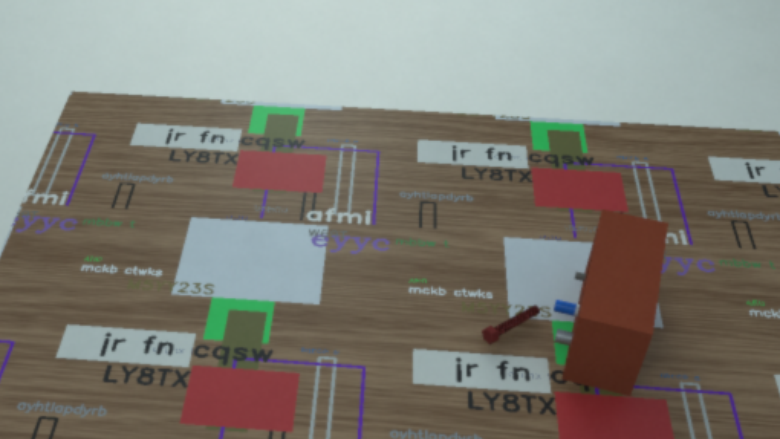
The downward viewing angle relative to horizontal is 40°.
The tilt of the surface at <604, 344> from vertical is 0°.
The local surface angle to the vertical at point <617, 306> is 90°.
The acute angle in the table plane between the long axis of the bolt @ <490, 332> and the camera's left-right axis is 38°.
